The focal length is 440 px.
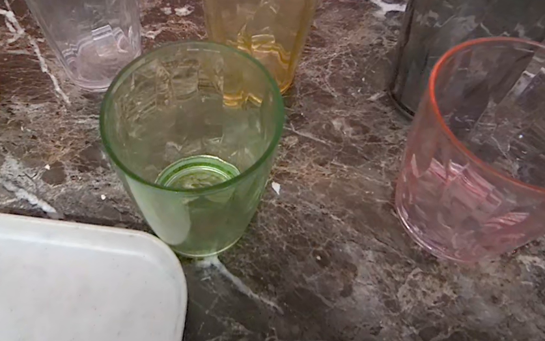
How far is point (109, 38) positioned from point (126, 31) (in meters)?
0.014

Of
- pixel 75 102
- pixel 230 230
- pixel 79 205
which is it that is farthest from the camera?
pixel 75 102

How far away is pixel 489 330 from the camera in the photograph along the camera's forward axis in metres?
0.255

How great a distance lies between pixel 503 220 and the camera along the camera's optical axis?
21.4cm

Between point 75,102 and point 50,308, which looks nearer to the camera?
point 50,308

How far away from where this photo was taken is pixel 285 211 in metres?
0.276

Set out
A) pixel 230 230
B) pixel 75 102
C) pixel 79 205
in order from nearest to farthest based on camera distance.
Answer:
pixel 230 230 < pixel 79 205 < pixel 75 102

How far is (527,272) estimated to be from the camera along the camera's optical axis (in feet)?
0.896

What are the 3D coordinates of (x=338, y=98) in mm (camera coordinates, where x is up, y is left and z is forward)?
(49, -44, 327)

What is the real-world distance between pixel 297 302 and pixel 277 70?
0.135m

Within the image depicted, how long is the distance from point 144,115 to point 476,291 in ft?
0.650

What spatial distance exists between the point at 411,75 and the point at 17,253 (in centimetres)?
25.9

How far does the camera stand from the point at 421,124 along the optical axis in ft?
0.728

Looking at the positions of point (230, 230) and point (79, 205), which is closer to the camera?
point (230, 230)

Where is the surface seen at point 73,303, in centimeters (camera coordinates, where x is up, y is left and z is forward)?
(-6.7, 10.9, 23.1)

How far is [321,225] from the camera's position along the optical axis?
274mm

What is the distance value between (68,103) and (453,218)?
0.835 feet

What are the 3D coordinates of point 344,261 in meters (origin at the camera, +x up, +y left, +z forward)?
(-0.047, -0.037, 0.264)

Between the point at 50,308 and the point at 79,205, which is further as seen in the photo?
the point at 79,205

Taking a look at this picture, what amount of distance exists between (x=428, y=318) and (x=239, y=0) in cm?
18.7

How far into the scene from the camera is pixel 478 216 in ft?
0.720

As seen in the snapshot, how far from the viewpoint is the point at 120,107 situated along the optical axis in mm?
201

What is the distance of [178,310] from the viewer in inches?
9.07
